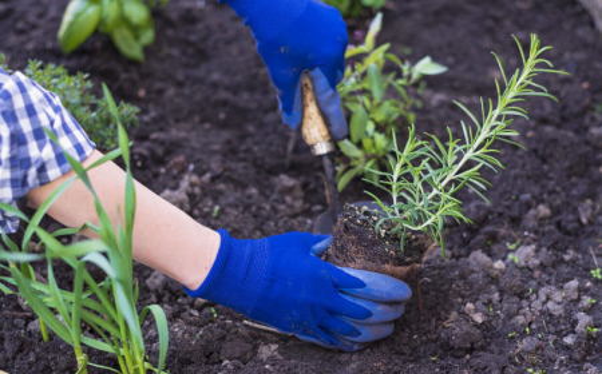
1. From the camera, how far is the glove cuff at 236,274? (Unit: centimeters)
78 centimeters
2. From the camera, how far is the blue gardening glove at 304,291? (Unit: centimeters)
78 centimeters
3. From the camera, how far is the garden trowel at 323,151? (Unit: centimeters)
91 centimeters
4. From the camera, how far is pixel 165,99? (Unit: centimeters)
118 centimeters
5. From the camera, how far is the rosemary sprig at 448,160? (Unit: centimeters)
76 centimeters
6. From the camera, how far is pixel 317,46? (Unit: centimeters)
87 centimeters
